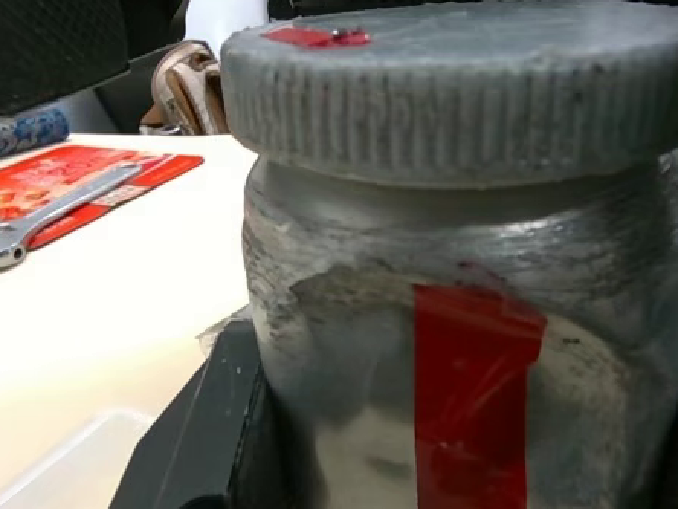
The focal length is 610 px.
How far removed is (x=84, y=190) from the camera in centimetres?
65.9

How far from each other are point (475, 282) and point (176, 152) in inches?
32.09

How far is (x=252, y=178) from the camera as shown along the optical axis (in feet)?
0.22

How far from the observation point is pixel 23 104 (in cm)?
8.1

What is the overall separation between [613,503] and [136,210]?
0.60 m

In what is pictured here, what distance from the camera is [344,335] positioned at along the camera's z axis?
61 mm

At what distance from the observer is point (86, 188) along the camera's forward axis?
66.5 centimetres

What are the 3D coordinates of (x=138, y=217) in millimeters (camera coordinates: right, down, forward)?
(-192, -35, 594)

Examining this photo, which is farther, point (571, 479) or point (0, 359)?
point (0, 359)

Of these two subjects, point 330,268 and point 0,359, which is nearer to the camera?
point 330,268

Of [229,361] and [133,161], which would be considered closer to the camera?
[229,361]

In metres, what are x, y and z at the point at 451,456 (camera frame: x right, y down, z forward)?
(0.012, 0.021, 0.062)

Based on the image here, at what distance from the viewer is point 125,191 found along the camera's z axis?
66.5cm

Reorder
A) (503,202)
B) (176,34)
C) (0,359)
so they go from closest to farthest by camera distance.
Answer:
(503,202) < (176,34) < (0,359)

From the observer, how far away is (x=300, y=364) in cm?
6.5

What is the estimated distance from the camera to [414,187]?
53mm

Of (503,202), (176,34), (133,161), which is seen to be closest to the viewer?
(503,202)

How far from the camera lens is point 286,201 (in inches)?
2.40

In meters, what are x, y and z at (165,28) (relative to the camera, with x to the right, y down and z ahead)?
(-0.031, -0.040, 0.110)

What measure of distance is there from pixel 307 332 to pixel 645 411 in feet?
0.12

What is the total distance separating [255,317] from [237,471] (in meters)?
0.02
